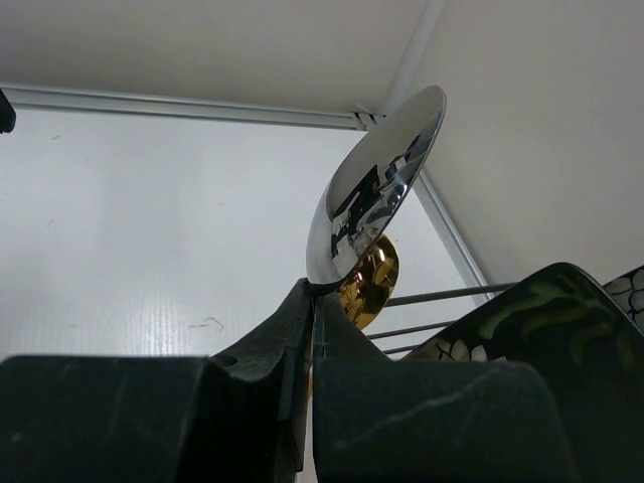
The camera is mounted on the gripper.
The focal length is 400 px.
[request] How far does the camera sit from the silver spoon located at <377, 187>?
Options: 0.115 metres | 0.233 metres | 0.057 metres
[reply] 0.115 metres
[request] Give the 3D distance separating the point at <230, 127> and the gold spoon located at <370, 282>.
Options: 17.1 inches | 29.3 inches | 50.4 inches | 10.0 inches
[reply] 17.1 inches
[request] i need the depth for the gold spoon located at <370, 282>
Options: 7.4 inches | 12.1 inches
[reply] 7.4 inches
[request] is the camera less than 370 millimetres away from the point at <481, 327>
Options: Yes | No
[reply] Yes
